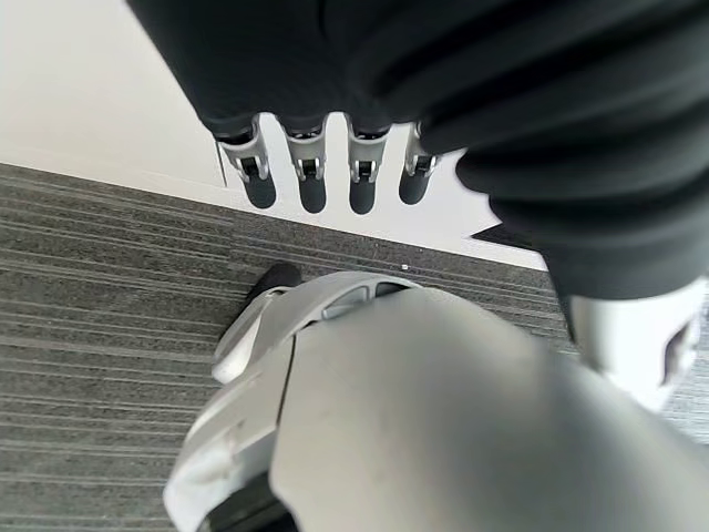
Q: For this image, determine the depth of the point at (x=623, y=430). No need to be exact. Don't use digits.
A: seven centimetres
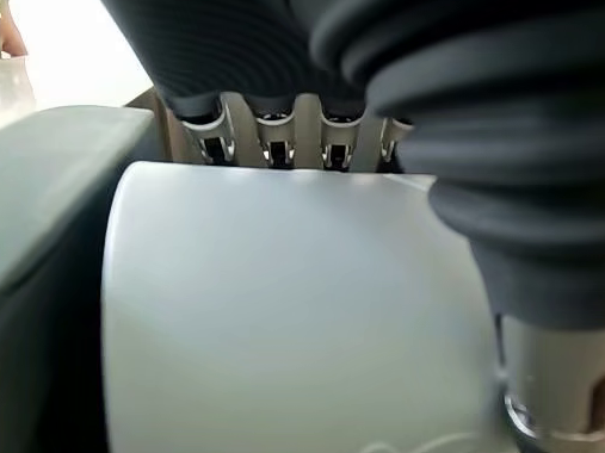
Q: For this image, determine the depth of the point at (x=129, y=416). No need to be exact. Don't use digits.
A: eight centimetres
